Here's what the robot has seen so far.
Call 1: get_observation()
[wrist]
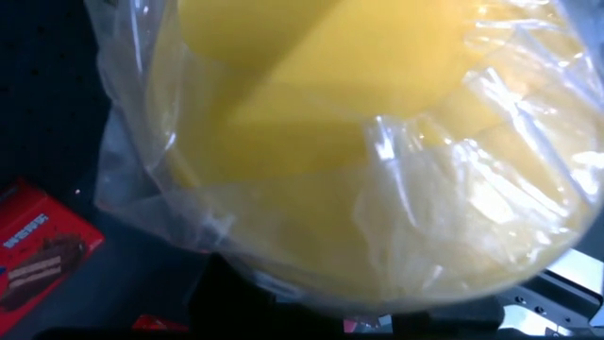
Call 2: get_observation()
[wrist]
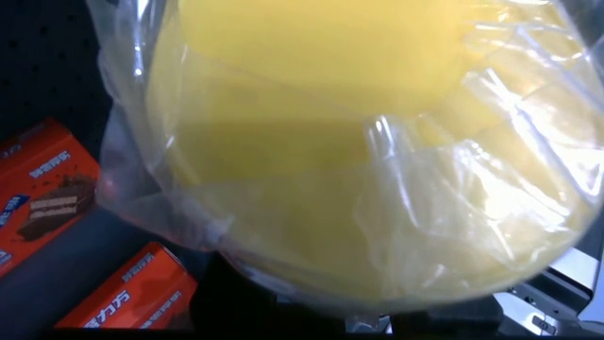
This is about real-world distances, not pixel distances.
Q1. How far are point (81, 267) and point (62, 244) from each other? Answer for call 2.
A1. 3.2 centimetres

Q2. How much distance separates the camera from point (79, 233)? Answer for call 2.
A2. 31.0 centimetres

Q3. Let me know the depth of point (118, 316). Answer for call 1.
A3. 29.3 centimetres

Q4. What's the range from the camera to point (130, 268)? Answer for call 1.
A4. 31.4 centimetres

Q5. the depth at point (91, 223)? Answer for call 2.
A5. 31.7 centimetres

